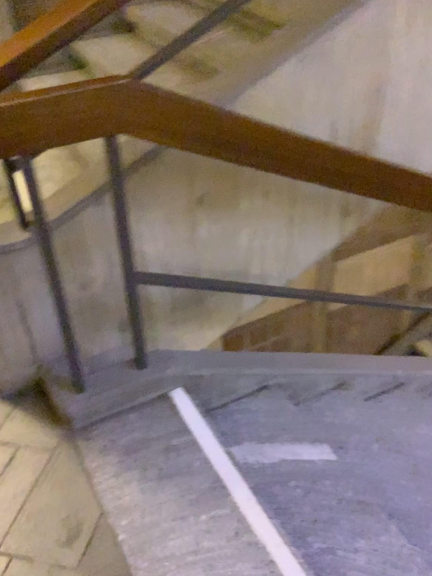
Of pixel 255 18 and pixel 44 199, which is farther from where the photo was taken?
pixel 255 18

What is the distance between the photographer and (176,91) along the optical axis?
1.60 m

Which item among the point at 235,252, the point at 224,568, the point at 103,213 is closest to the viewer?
the point at 224,568

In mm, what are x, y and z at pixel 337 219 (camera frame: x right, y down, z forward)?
(433, -246, 2142)

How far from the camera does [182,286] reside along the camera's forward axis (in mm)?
1854

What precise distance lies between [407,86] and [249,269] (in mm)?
789

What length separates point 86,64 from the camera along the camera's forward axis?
3.26 m

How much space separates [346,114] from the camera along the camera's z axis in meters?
1.89

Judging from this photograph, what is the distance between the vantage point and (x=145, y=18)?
3.26m

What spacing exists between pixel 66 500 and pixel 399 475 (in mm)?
1070

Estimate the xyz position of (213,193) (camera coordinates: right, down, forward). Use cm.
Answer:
(-1, -29, 183)

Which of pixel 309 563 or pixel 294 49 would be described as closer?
pixel 309 563

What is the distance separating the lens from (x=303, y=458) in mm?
1814

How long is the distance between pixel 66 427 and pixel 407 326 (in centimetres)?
145

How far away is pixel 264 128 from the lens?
1.57 meters

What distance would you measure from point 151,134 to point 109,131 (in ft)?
0.33

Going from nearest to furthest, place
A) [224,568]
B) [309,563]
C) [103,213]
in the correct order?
[224,568] → [309,563] → [103,213]

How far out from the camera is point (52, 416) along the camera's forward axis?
1.78 m

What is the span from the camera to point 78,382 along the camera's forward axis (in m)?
1.82

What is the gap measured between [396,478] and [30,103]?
1554mm

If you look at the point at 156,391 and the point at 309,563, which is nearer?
the point at 309,563

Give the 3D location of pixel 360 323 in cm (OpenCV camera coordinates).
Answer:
(57, 14, 236)

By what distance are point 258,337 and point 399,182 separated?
28.3 inches
